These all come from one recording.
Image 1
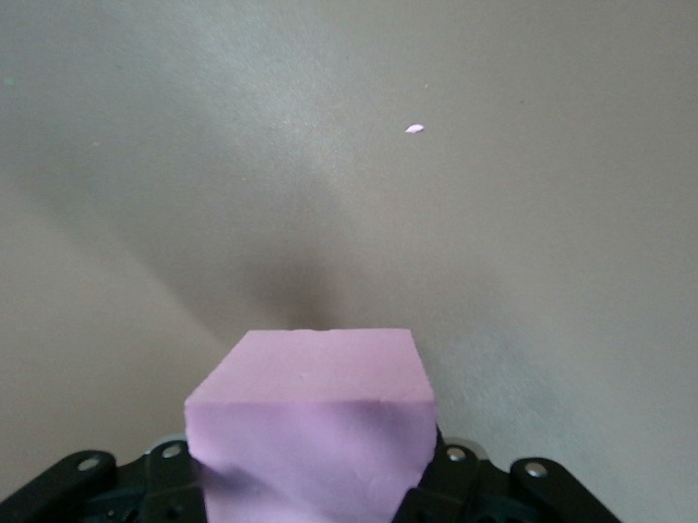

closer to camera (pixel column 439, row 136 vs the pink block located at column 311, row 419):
The pink block located at column 311, row 419
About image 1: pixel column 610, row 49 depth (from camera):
21.5 cm
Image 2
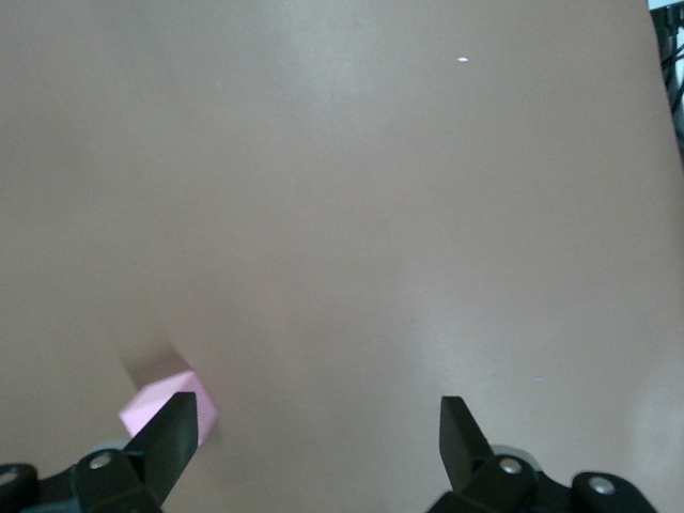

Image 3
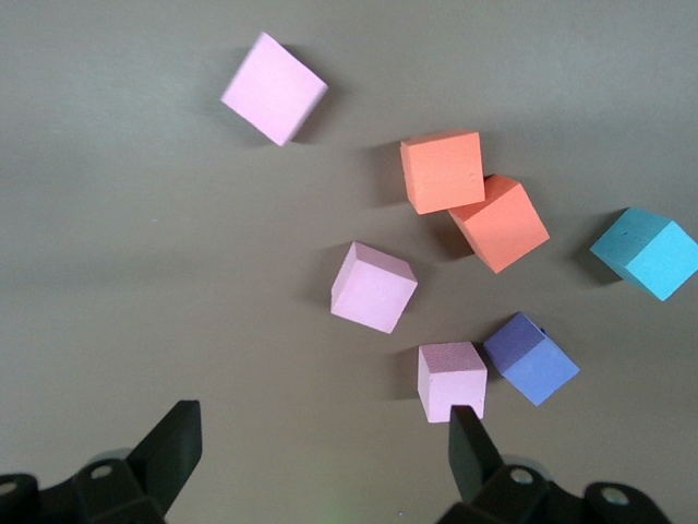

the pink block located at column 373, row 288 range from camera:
39.8 cm
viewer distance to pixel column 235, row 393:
50.0 cm
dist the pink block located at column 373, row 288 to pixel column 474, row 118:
19.1 cm
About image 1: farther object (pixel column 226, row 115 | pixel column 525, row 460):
Pixel column 226, row 115
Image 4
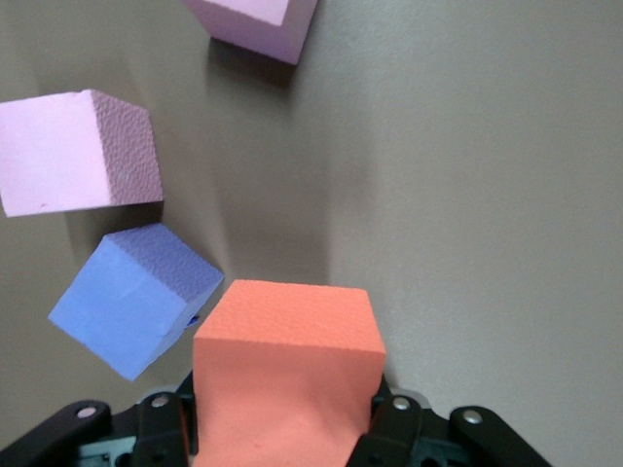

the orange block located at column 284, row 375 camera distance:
11.5 cm
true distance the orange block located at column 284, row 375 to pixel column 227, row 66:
20.2 cm
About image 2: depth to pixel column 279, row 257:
45.3 cm
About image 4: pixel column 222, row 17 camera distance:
19.5 cm
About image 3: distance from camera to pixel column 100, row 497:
9.5 cm
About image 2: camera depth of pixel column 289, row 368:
47.8 cm
